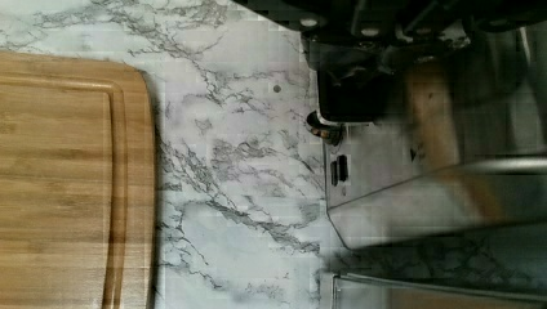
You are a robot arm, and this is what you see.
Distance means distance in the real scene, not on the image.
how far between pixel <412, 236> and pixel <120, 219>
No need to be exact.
0.18 meters.
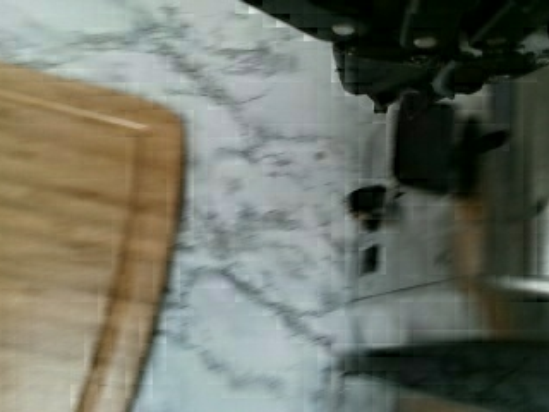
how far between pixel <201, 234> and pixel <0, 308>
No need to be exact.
0.12 meters.
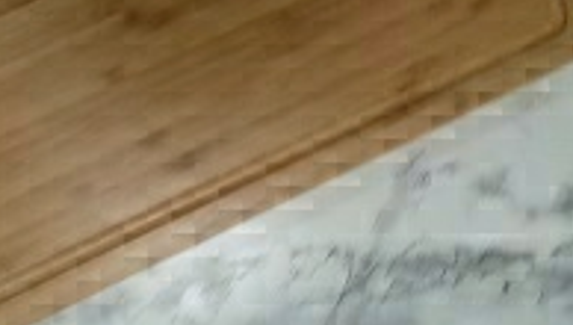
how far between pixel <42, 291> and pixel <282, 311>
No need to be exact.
0.11 meters.
